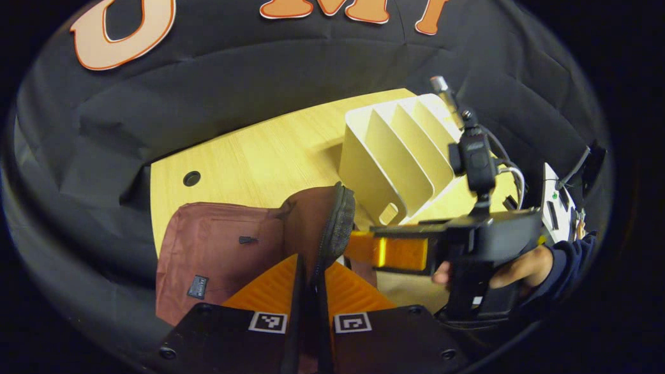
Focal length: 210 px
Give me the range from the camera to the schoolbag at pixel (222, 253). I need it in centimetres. approximately 29.6 centimetres
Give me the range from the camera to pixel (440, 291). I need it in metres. approximately 0.368 metres
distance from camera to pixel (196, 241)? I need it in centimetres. approximately 29.0 centimetres
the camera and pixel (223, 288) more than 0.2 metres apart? yes
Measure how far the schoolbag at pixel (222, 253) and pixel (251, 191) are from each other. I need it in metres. approximately 0.209 metres
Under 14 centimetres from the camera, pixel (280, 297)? yes
